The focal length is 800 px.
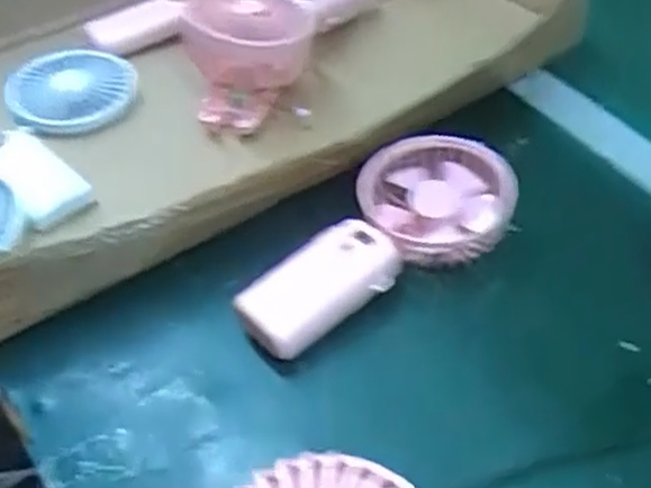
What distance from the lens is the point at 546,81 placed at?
1.965ft

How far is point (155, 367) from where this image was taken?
17.71 inches

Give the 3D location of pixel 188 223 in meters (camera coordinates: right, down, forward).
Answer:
(-0.077, -0.011, 0.467)

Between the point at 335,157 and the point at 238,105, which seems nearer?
the point at 335,157

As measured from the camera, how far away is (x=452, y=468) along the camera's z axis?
1.303 feet

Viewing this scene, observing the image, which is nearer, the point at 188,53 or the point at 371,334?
the point at 371,334

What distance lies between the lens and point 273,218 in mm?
521

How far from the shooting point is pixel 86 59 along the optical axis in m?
0.616

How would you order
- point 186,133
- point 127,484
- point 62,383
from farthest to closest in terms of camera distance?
point 186,133
point 62,383
point 127,484

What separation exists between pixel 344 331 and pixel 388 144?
0.127 meters

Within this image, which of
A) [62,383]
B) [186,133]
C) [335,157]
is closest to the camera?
[62,383]

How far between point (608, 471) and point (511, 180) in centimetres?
18.3

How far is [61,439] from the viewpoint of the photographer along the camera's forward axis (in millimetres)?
420

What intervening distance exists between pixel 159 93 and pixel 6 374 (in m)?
0.232

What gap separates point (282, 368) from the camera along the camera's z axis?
44.3cm

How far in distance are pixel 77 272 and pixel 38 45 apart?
0.280 m

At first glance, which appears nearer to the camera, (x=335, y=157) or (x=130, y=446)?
(x=130, y=446)

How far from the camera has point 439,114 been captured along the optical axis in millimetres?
548

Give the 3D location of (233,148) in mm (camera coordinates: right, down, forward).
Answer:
(-63, -64, 571)

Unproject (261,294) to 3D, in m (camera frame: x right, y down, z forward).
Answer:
(-0.035, 0.028, 0.447)

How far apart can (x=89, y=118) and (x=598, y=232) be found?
36.1 cm

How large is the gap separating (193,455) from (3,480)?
16.7 cm

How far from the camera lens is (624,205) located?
532 mm
